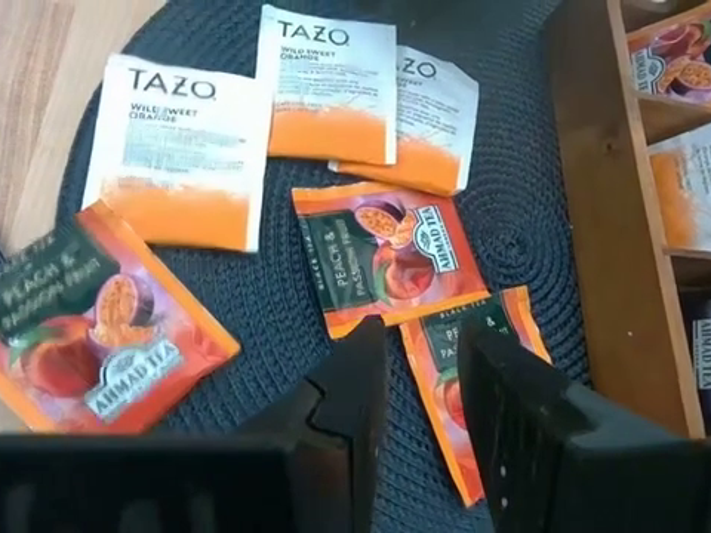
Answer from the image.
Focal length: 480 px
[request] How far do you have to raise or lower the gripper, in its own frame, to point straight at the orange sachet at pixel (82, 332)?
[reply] 2.5 centimeters down.
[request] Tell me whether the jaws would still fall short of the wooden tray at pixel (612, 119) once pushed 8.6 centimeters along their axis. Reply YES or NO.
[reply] YES.
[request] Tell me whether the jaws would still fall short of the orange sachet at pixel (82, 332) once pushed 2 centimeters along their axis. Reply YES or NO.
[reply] YES.
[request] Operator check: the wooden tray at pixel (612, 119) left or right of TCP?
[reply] Right.
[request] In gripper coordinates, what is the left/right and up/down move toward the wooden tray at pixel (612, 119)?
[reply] 10.0 centimeters right, 4.0 centimeters up.
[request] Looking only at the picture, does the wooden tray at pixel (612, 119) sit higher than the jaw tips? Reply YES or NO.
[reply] YES.
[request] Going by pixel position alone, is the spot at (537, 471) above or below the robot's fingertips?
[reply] Below.
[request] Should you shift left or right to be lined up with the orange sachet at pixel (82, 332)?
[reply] Left.
